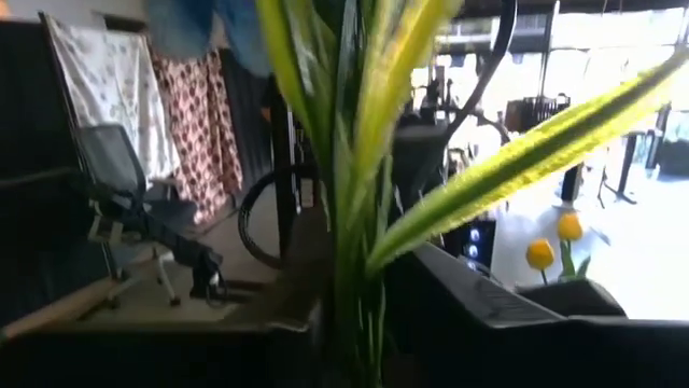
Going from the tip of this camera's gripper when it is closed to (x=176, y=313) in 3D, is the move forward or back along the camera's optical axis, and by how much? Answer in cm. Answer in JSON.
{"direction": "forward", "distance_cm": 221.4}

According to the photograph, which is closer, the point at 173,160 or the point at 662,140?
the point at 173,160

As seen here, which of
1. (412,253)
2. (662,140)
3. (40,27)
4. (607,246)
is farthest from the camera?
(662,140)

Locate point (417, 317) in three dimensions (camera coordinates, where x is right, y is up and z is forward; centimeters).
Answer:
(1.9, -3.2, 8.7)

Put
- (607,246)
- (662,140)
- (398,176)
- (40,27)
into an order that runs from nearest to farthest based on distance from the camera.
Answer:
(398,176) → (40,27) → (607,246) → (662,140)

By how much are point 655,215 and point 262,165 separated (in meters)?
3.996

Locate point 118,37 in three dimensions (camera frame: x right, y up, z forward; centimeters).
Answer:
(-162.9, 111.2, 251.2)

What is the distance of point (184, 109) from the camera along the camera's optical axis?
3.250m

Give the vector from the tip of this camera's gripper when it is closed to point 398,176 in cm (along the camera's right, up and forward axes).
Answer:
(2.3, 2.7, 10.2)

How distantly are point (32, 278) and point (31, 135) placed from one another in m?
0.888

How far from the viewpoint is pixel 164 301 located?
2447mm

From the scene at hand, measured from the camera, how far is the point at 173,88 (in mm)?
3093

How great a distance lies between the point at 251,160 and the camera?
3.919 meters

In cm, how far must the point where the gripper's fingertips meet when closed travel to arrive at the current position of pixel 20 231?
275.3

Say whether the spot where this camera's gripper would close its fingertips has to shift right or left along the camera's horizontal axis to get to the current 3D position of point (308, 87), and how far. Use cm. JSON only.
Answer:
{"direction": "left", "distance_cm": 2.0}

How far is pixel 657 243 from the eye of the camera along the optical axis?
111.21 inches

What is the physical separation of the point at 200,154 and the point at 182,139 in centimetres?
29.8

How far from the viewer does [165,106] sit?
3000mm

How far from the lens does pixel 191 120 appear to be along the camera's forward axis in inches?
131.63

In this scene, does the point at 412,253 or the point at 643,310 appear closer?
the point at 412,253

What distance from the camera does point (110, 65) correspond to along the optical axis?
244.4 centimetres

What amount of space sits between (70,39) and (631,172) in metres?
5.173

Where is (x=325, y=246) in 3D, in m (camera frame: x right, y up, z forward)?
(-0.004, -0.015, 0.092)

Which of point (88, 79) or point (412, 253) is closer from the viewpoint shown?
point (412, 253)

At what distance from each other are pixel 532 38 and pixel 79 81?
4201 mm

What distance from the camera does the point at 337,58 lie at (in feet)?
0.310

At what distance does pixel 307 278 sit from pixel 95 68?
2930 mm
